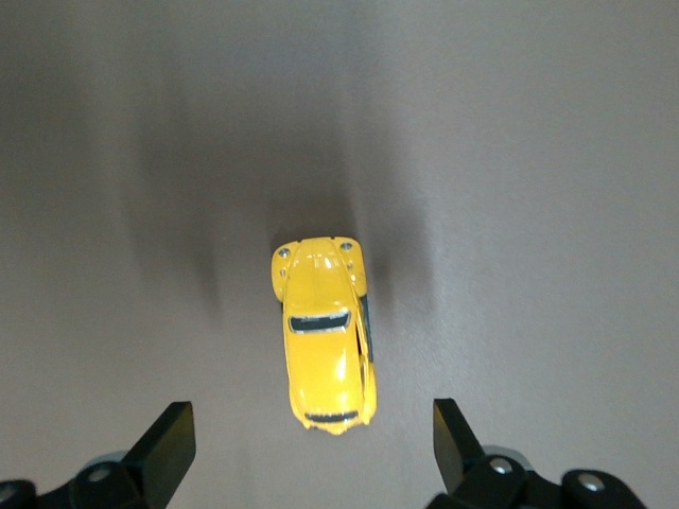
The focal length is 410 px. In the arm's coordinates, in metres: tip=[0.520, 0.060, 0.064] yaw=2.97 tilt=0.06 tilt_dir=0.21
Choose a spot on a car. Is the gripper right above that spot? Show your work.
Car: pixel (324, 337)
Where the gripper would land: (318, 390)
Offset right in the image ≈ 0.003 m
Offset up in the image ≈ 0.025 m
Image right, in the arm's axes = (cos(yaw), sin(yaw)) = (cos(2.97), sin(2.97)) = (-0.985, 0.171)
Image up, in the arm's axes = (-sin(yaw), cos(yaw)) = (-0.171, -0.985)
Move = offset right × image right + offset up × image up = 0.003 × (-0.985, 0.171) + 0.025 × (-0.171, -0.985) = (-0.007, -0.024) m
New position = tip + move = (0.520, 0.060) + (-0.007, -0.024) = (0.513, 0.036) m
Distance to move = √((-0.007)² + (-0.024)²) = 0.025 m
Lined up (within 0.02 m)? 0.025 ≥ 0.02, so no
